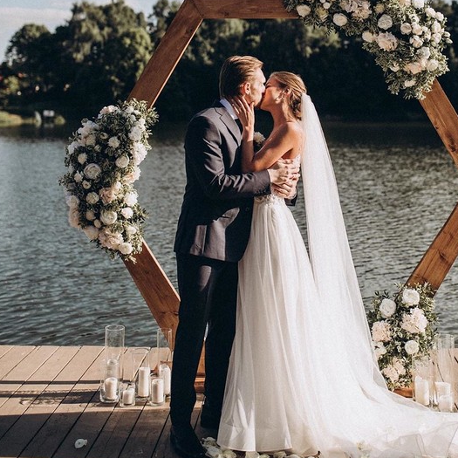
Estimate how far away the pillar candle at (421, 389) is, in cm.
504.7
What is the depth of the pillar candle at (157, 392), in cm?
500.4
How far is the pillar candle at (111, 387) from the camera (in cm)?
505.5
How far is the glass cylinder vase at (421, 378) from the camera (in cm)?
505.9
